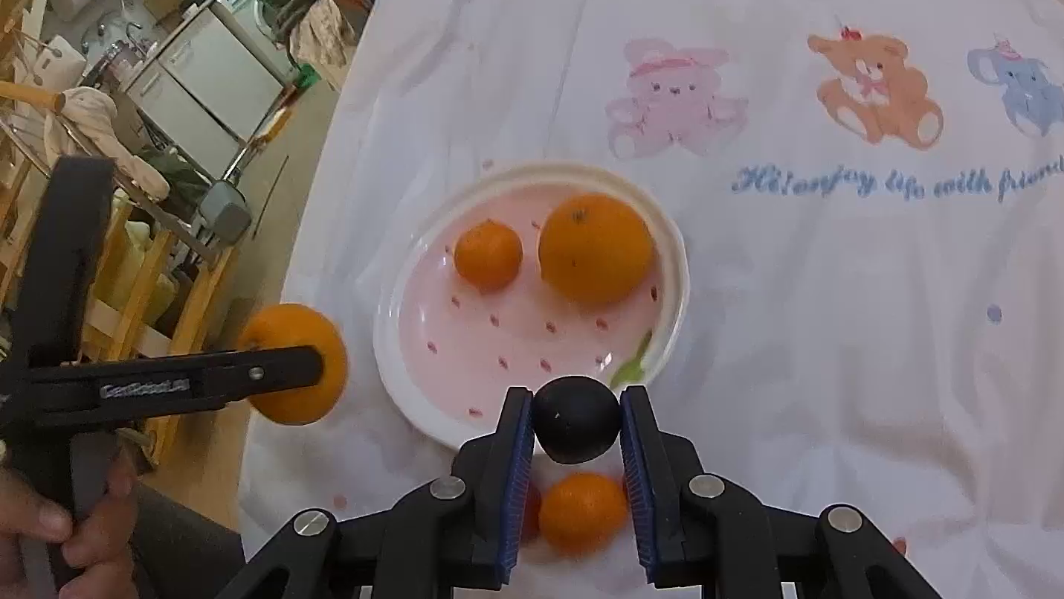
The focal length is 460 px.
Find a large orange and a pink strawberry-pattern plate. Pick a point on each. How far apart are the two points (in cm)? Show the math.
Large orange: at (596, 245), depth ≈ 24.1 cm
Pink strawberry-pattern plate: at (452, 346), depth ≈ 28.8 cm
Offset across the image ≈ 10.9 cm
Depth offset = 28.8 - 24.1 = 4.7 cm
Straight-line distance = √(offset across the image² + depth offset²) = √(10.9² + 4.7²) = 11.9 cm
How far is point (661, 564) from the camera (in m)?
0.06
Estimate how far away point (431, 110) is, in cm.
40.9
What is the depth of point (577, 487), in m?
0.20
